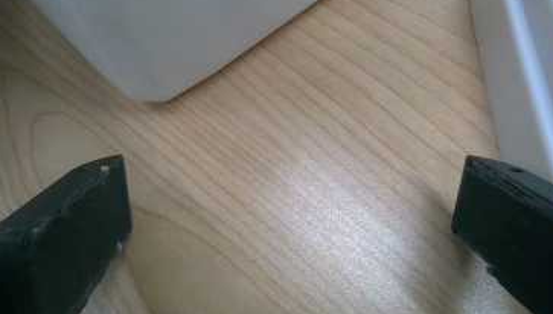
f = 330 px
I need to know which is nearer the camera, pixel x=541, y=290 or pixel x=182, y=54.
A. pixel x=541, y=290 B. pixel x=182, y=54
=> A. pixel x=541, y=290
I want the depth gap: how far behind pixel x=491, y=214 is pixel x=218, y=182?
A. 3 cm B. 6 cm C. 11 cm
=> A. 3 cm
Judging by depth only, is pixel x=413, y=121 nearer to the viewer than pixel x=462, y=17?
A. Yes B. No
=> A. Yes
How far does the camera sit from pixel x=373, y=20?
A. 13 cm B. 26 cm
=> A. 13 cm
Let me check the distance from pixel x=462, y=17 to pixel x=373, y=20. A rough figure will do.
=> 4 cm.
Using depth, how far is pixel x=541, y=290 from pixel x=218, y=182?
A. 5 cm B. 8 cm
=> B. 8 cm
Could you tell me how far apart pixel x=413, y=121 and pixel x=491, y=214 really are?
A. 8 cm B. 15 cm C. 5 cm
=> C. 5 cm
